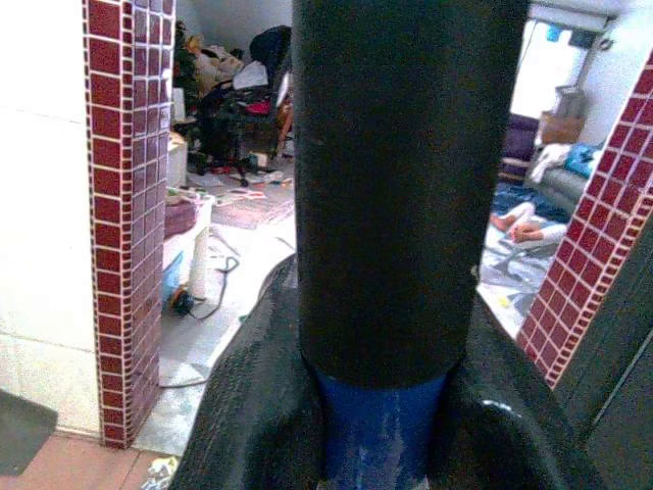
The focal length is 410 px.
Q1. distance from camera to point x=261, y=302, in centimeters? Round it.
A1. Roughly 7 cm.

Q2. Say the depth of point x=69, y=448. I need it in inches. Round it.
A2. Roughly 37 in.

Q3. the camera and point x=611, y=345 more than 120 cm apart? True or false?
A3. False.

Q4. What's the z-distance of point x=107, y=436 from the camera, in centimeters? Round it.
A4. Roughly 95 cm.

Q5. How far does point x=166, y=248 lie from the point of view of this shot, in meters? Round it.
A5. Roughly 1.04 m.

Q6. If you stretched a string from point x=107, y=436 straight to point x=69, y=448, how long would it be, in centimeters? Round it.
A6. Roughly 8 cm.

